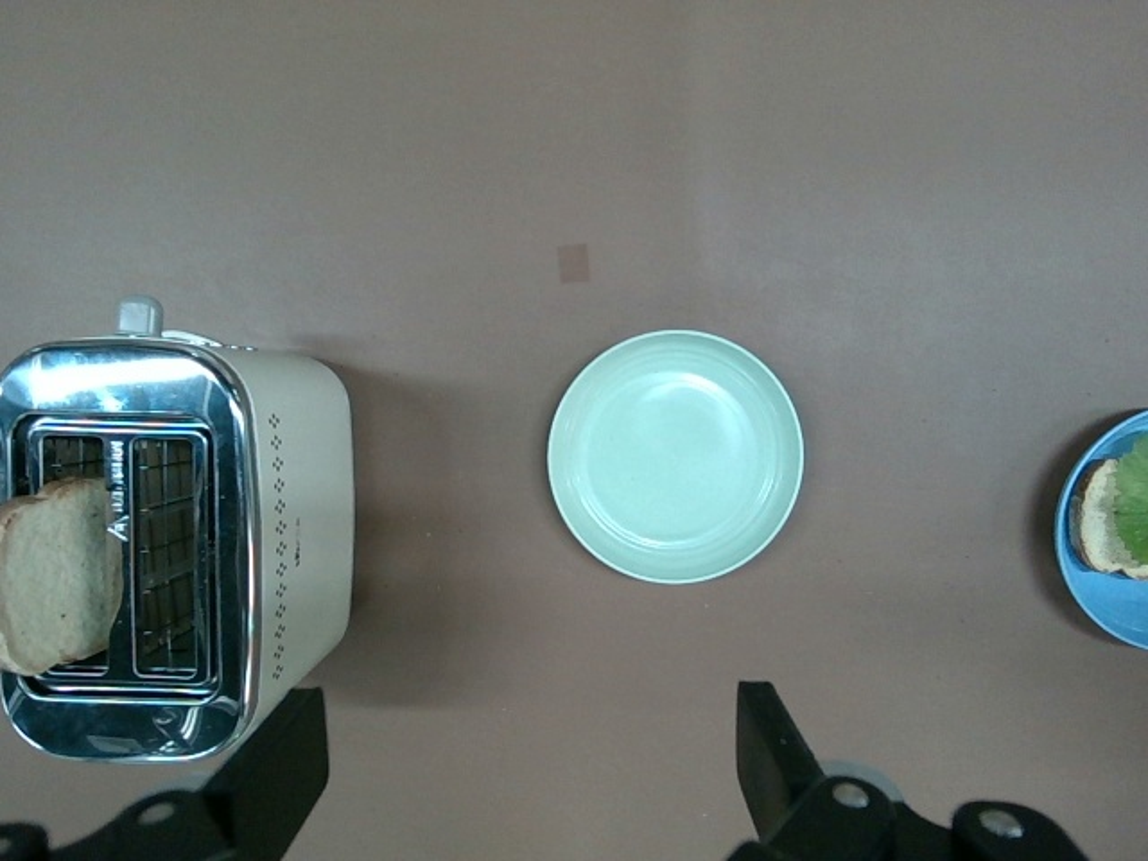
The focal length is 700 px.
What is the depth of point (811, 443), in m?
0.56
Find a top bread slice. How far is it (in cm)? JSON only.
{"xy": [61, 582], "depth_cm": 38.4}
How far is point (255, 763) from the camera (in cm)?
11.8
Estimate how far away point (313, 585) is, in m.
0.47
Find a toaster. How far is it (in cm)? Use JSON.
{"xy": [217, 443], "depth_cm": 38.7}
